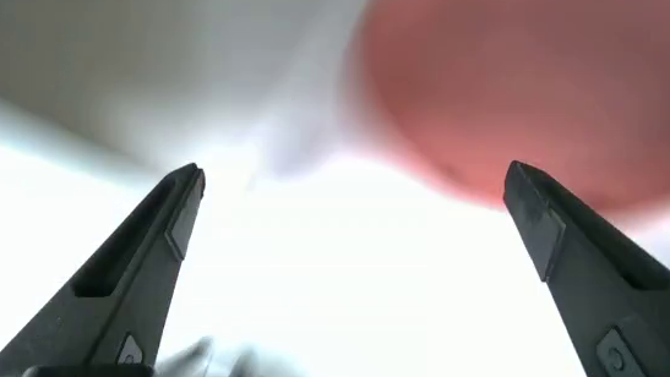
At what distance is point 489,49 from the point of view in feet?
0.676

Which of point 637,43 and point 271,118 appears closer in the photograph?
point 637,43

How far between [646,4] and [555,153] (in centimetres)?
7.8

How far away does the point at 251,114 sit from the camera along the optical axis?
0.766ft

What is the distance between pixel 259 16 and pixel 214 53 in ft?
0.118

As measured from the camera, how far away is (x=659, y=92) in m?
0.175

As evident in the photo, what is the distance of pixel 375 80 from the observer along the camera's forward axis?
0.719ft

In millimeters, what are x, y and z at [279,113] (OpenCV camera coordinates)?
(-32, -43, 229)

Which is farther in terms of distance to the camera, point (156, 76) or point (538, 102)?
point (156, 76)

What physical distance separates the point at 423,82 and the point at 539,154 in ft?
0.225

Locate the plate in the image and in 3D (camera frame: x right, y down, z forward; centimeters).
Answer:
(550, 86), at (10.4, -4.9, 19.2)

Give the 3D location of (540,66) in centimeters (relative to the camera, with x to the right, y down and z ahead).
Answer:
(10.1, -6.0, 19.6)

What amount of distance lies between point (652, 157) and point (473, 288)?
0.105m

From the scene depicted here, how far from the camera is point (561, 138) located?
18.6 cm

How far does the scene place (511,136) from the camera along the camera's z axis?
7.65 inches

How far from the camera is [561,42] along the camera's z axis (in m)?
0.194

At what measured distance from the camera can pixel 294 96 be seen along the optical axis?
0.228 meters
